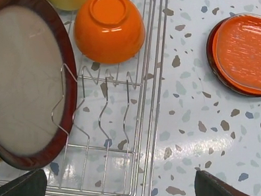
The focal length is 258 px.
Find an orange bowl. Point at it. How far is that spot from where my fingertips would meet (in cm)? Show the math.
Where the fingertips would meet: at (119, 175), depth ≈ 14.8 cm
Orange bowl: at (108, 26), depth ≈ 37.0 cm
Forward = object depth − fingertip depth = 37.0 − 14.8 = 22.2 cm
Right of the fingertips ≈ -2.8 cm
Down from the fingertips ≈ -17.7 cm
Total distance = √(forward² + right² + down²) = √(22.2² + (-2.8)² + (-17.7)²) = 28.5 cm
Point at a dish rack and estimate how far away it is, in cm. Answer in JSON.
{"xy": [136, 170], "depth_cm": 39.7}
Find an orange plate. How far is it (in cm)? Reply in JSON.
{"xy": [254, 53], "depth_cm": 44.8}
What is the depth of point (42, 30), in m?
0.314
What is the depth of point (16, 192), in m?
0.110
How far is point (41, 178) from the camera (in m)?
0.141
